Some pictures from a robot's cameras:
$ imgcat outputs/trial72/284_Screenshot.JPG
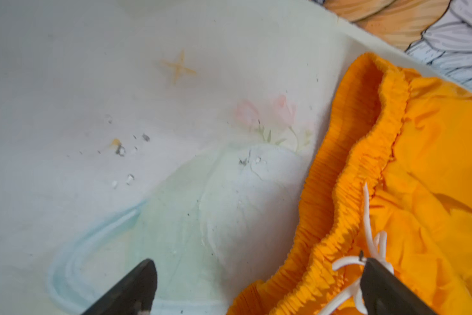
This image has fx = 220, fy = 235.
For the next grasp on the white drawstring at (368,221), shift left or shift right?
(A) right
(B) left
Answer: A
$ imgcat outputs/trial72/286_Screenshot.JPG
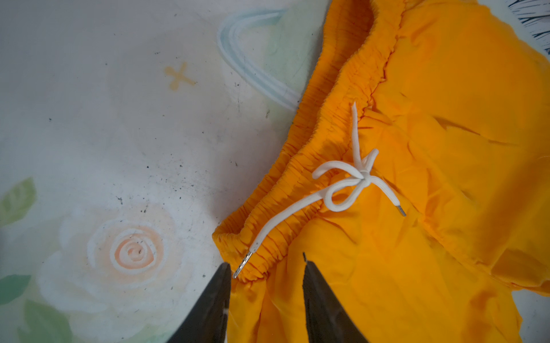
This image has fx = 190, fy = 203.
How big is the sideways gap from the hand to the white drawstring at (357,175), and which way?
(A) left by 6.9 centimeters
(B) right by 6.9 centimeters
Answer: B
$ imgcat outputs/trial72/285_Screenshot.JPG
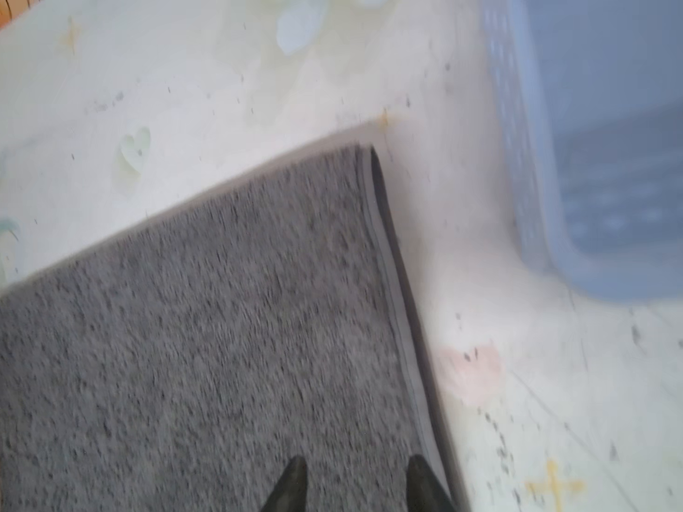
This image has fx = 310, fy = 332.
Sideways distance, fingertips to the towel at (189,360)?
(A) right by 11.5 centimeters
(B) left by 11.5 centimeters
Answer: B
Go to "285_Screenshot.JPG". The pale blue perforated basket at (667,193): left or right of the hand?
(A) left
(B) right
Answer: B
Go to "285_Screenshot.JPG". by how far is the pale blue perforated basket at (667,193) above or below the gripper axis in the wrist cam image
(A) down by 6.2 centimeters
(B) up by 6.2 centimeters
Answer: B
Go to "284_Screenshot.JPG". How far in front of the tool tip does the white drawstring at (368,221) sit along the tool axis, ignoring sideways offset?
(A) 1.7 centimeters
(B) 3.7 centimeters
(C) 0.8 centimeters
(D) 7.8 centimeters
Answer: D
